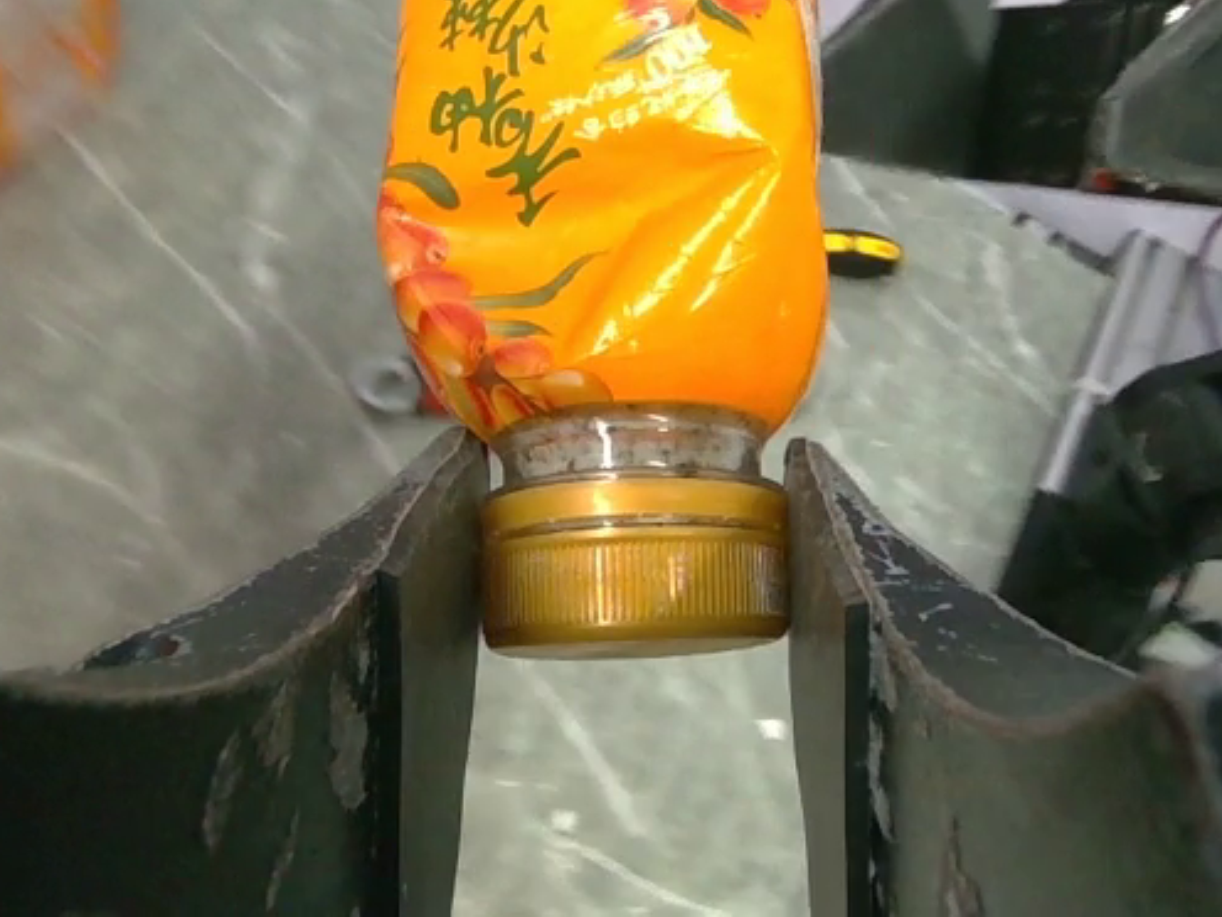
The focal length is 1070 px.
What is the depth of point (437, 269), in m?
0.14
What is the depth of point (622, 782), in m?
0.47
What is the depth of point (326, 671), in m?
0.08
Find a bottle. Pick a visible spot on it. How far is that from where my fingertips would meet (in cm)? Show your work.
Where the fingertips would meet: at (645, 457), depth ~ 14.9 cm
Bottle: at (594, 220), depth ~ 13.0 cm
Ahead = object depth - fingertip depth = 13.0 - 14.9 = -1.9 cm
Right of the fingertips ~ -0.5 cm
Down from the fingertips ~ -3.1 cm
Distance = sqrt(ahead**2 + right**2 + down**2) = sqrt((-1.9)**2 + (-0.5)**2 + (-3.1)**2) = 3.7 cm
